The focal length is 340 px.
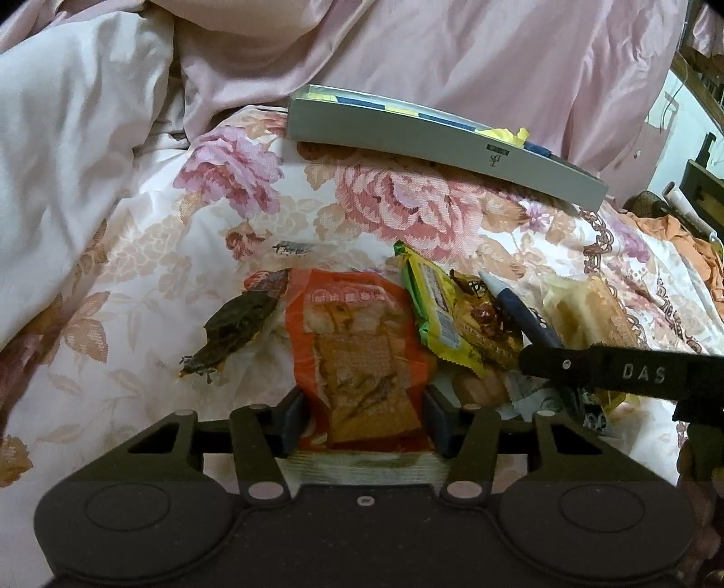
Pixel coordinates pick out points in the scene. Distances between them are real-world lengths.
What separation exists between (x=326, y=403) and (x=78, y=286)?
19.0 cm

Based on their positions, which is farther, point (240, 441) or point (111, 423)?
point (111, 423)

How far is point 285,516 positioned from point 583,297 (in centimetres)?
28.0

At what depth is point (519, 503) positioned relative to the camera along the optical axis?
52 millimetres

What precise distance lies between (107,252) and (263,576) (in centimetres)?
26.9

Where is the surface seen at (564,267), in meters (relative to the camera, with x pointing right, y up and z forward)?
(0.232, 0.051, 0.344)

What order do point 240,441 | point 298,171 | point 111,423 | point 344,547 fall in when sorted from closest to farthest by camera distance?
1. point 344,547
2. point 240,441
3. point 111,423
4. point 298,171

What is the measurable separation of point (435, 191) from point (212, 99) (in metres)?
0.27

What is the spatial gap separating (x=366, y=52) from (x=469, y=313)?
0.50m

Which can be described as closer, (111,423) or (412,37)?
(111,423)

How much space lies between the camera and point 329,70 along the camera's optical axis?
0.46m

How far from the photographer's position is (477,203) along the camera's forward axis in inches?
12.31

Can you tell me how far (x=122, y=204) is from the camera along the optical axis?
217 millimetres

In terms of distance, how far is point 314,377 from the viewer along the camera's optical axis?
0.13 m

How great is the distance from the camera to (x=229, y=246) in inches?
9.54

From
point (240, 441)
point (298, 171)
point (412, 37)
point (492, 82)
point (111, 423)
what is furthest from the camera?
point (492, 82)

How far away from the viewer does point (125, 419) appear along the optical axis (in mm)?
129

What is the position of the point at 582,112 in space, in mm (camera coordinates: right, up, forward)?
(502, 462, 560)

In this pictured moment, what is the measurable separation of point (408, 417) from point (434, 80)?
1.912 feet

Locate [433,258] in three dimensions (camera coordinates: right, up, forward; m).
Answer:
(0.060, 0.047, 0.294)

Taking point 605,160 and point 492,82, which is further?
point 605,160

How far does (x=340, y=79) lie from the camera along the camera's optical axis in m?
0.47

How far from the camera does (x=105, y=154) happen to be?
0.575 feet
